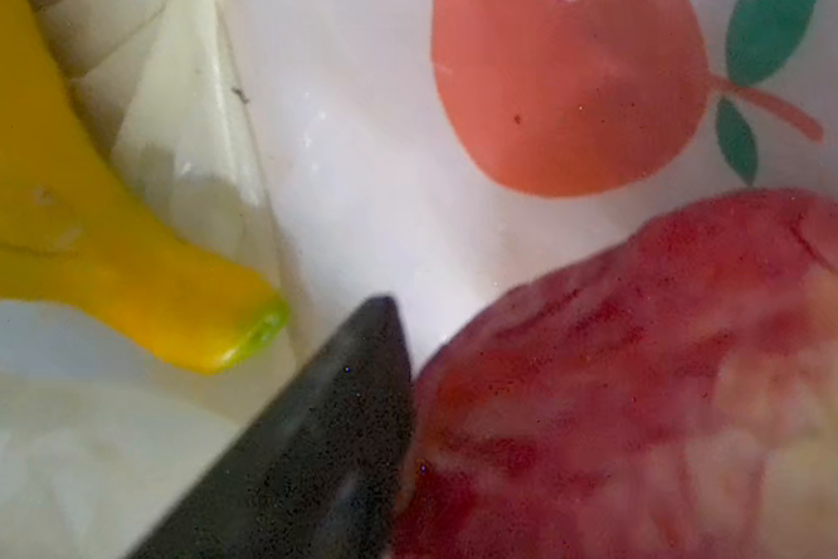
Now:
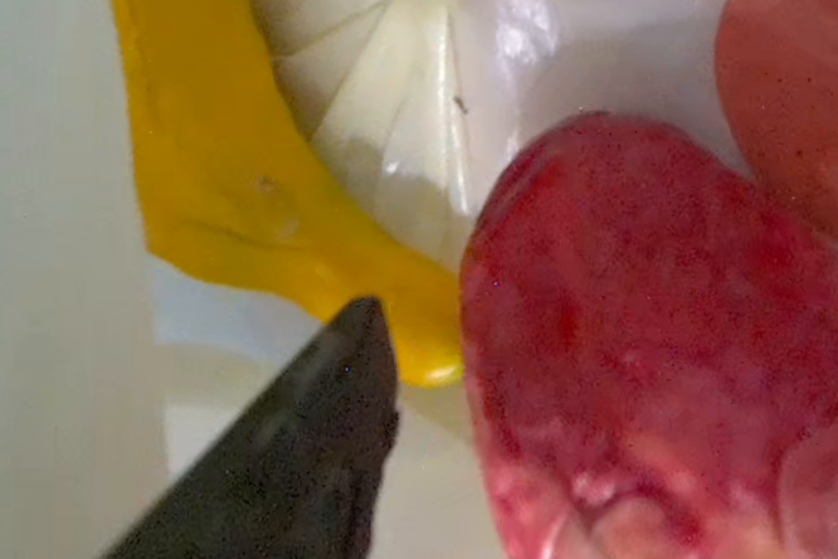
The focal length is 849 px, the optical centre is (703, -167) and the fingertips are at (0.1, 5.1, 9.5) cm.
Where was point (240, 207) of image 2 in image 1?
[18, 219]
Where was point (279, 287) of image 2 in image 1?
[65, 295]
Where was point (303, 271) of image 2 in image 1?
[86, 276]
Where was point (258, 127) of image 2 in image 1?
[43, 144]
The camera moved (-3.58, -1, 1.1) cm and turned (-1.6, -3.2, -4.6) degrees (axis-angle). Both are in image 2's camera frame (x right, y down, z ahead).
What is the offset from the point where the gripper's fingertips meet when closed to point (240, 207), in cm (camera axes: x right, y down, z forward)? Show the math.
Match in image 1: (18, 219)
Lens distortion: small
With the camera's turn undone = (18, 219) rotated by (1.6, 3.2, 4.6) degrees = (74, 124)
Shift in x = 74 - 240 = -166 px
Pixels from centre = 74 - 703 = -629 px
Depth = (focal length * move right - pixels from centre * move ahead) / shift = (849 * (-3.58) - (-629) * 1.1) / (-166) = (-3039.42 - (-691.9)) / (-166) = -2347.52 / (-166) = 14.1 cm
Right of the camera: about -7.7 cm
Down from the camera: about 5.8 cm
From the fingertips = (right, down, depth) - fingertips = (-7.7, 5.8, 14.1) - (0.1, 5.1, 9.5) = (-7.8, 0.7, 4.6) cm
Between the fingers? no
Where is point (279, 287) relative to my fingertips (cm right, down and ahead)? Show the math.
Match in image 1: (65, 295)
Lens distortion: small
With the camera's turn undone = (65, 295) rotated by (1.6, 3.2, 4.6) degrees = (112, 200)
Shift in x = 112 - 279 = -167 px
Pixels from centre = 112 - 703 = -591 px
Depth = (focal length * move right - pixels from centre * move ahead) / shift = (849 * (-3.58) - (-591) * 1.1) / (-167) = (-3039.42 - (-650.1)) / (-167) = -2389.32 / (-167) = 14.3 cm
Right of the camera: about -7.2 cm
Down from the camera: about 7.1 cm
From the fingertips = (right, down, depth) - fingertips = (-7.2, 7.1, 14.3) - (0.1, 5.1, 9.5) = (-7.3, 2.0, 4.8) cm
Between the fingers? no
